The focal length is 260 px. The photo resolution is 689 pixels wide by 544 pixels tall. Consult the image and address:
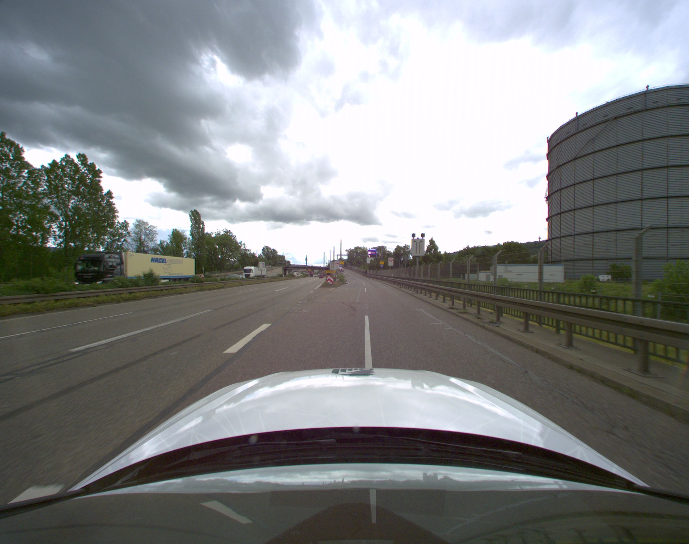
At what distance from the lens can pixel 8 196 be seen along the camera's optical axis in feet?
99.7

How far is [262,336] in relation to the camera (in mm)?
6137

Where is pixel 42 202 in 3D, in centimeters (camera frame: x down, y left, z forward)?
(-876, 3997, 3364)

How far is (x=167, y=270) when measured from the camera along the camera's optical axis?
111 feet

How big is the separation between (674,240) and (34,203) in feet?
176

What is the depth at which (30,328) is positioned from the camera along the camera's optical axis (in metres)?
7.93

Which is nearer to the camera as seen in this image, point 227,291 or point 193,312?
point 193,312

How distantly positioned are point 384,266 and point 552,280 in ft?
170

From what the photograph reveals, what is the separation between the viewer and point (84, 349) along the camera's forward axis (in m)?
5.28

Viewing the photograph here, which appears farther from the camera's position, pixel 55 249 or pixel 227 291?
pixel 55 249

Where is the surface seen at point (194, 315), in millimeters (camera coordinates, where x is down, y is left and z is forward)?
(1674, 5762, 9621)

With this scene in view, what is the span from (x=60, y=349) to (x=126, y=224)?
62739mm

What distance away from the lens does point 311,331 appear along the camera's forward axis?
6696 mm

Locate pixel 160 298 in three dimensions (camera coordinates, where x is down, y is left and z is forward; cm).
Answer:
(193, 1320, 1807)

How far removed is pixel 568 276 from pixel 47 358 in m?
11.0

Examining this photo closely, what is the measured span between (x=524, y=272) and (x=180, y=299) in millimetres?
18896

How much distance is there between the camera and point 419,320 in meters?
8.23

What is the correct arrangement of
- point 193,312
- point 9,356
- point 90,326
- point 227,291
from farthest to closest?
point 227,291
point 193,312
point 90,326
point 9,356

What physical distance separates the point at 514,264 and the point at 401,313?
4.07 metres

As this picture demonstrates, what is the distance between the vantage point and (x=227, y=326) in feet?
24.7

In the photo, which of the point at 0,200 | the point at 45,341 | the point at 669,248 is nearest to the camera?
the point at 669,248

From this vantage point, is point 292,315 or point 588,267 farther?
point 292,315

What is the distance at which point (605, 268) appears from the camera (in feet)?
17.1
